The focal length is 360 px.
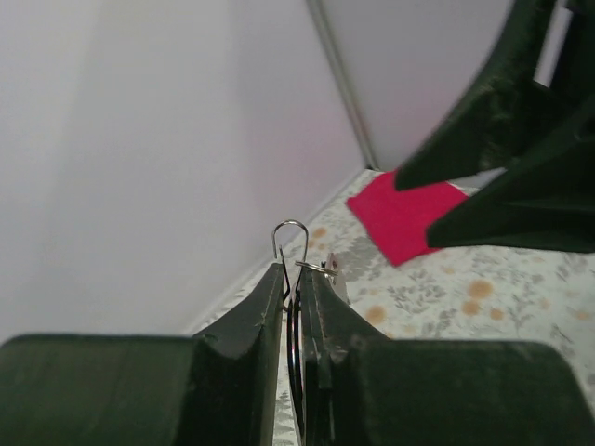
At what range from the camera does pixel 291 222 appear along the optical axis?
0.927 meters

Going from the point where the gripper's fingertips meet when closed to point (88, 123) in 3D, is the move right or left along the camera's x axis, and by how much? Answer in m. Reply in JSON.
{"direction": "left", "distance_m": 0.364}

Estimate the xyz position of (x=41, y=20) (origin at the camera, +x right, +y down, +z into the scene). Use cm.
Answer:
(-40.0, -32.1, 55.3)

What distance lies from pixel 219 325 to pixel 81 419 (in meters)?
0.055

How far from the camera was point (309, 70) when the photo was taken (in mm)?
870

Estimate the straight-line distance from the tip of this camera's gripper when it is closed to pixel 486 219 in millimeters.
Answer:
96

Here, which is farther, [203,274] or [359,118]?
[359,118]

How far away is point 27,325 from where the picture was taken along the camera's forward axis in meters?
0.645

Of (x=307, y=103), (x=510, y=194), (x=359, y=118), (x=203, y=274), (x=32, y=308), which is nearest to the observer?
(x=510, y=194)

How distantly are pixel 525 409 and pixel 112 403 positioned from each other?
3.4 cm

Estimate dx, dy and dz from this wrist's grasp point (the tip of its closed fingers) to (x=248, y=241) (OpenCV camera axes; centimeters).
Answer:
(-12.2, 1.3, 74.2)

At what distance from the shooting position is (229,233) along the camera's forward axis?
85.3 cm

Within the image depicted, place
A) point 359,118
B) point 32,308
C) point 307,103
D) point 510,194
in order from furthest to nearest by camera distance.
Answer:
point 359,118 > point 307,103 > point 32,308 > point 510,194

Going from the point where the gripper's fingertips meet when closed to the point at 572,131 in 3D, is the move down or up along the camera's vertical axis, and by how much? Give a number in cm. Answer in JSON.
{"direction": "up", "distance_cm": 5.7}

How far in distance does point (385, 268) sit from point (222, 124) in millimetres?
457

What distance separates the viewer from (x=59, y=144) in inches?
23.85

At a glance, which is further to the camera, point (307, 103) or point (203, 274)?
point (307, 103)

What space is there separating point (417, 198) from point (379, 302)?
27.8 centimetres

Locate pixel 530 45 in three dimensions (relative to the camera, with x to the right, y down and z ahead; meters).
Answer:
(0.114, -0.090, 0.176)

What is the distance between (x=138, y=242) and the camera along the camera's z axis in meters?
0.729

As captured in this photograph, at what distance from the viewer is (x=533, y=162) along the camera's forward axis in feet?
0.489

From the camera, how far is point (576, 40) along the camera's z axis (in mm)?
167

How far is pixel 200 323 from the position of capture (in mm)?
843

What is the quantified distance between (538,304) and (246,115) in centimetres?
65.8

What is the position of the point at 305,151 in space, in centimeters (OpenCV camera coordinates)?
(1.4, -19.5, 92.5)

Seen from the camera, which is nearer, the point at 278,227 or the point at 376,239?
the point at 376,239

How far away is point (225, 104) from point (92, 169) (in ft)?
0.960
